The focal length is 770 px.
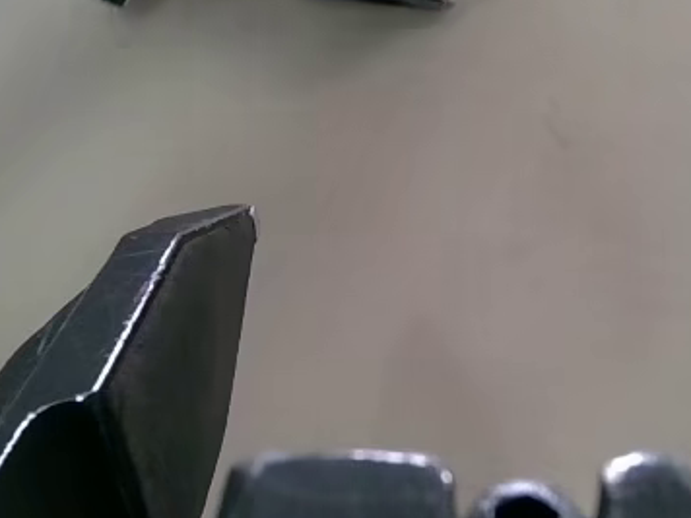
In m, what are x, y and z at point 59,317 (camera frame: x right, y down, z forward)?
(-0.025, 0.005, 0.072)

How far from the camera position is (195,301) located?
0.261 feet

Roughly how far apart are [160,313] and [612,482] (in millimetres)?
41

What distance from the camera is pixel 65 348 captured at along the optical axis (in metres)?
0.066

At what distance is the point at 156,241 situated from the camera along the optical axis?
79 millimetres

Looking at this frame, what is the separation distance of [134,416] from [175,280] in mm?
15

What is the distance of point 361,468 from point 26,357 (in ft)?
0.098

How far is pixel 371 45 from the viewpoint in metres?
0.197

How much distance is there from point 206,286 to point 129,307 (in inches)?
0.59

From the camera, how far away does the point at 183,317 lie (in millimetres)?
76

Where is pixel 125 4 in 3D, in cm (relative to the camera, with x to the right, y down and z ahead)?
(-6.3, -7.3, 22.2)

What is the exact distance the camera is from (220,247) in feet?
0.293

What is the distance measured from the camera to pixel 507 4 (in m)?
0.191

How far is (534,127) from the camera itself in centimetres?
17.7

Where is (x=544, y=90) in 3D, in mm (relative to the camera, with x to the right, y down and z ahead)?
(48, -41, 181)

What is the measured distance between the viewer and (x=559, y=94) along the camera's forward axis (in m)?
0.179
